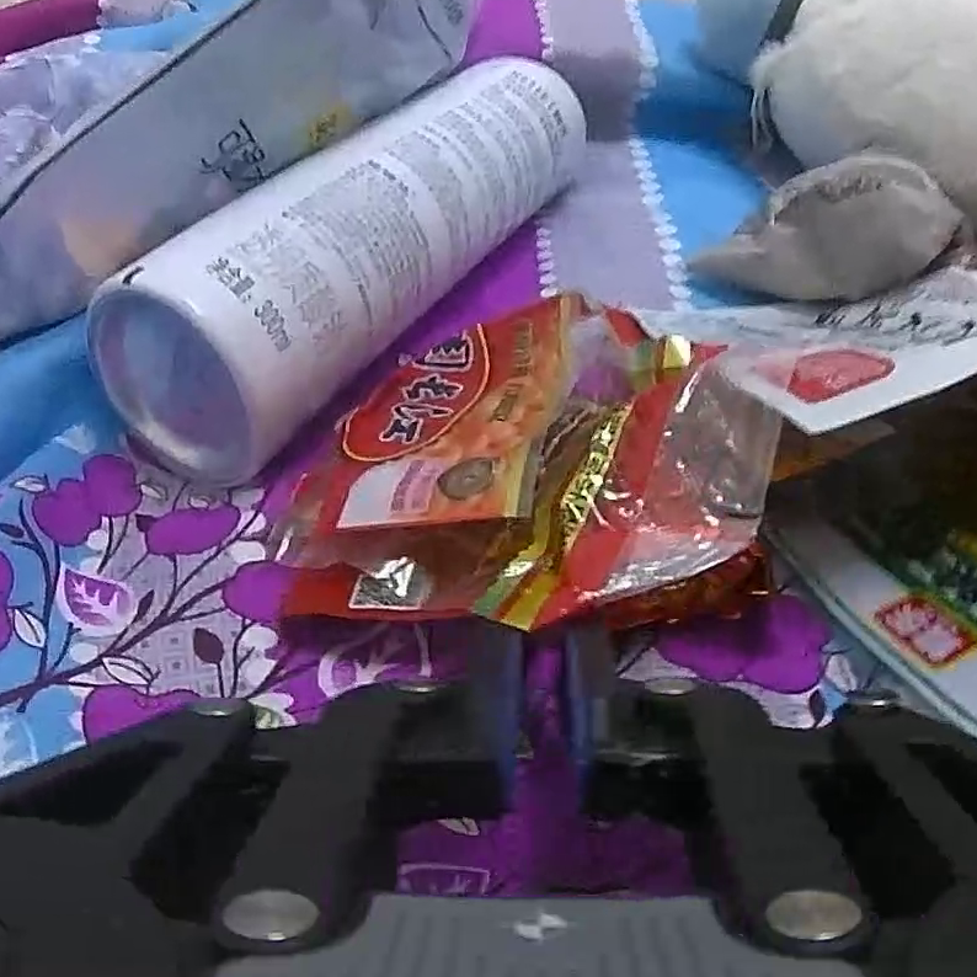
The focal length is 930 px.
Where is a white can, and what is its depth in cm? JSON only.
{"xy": [228, 334], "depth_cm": 19.0}
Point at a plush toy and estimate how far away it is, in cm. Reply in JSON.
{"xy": [877, 68], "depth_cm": 29.6}
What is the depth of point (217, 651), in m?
0.170
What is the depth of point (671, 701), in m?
0.103
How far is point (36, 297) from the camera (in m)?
0.215
